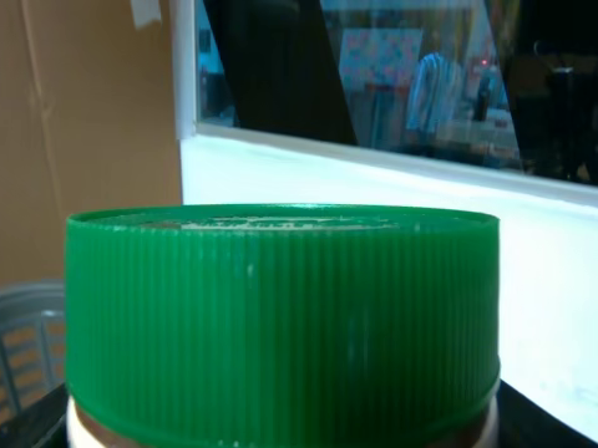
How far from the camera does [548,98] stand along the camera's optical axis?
43.9cm

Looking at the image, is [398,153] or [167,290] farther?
[398,153]

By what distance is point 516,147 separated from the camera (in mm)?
466

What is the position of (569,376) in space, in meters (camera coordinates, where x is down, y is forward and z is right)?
(0.176, 0.474, 0.311)

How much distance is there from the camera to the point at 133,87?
0.569m

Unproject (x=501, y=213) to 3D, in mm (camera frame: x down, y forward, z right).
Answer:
(-12, 466, 229)

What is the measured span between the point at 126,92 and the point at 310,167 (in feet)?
0.927

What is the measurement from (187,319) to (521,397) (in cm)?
5.8

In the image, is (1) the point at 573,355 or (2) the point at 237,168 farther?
(2) the point at 237,168

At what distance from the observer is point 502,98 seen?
0.460 metres

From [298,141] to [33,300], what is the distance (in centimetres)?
38.1

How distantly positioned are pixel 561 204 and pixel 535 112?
0.104 metres

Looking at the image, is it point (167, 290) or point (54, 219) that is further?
point (54, 219)

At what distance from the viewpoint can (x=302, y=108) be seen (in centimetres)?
58.7

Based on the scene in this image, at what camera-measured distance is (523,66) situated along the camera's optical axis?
1.444ft

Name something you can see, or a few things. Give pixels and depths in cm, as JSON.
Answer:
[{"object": "brown cardboard panel", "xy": [19, 137], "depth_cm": 46.3}]

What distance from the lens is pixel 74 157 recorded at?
0.524 meters

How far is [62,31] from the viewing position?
0.471 m
